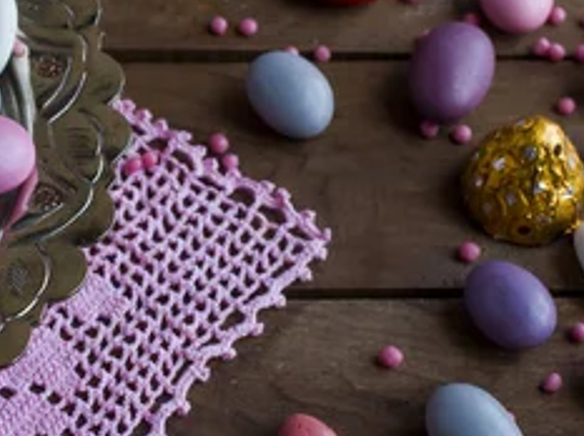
Work out how far the blue candy egg at (474, 434) is from the camera's viewpoint. No need to be exact. Tell me briefly.
About 56 cm.
what depth is the gold foil wrapped chocolate at (525, 184) at
No need to be exact. Tell me briefly.
It's roughly 59 cm from the lens.
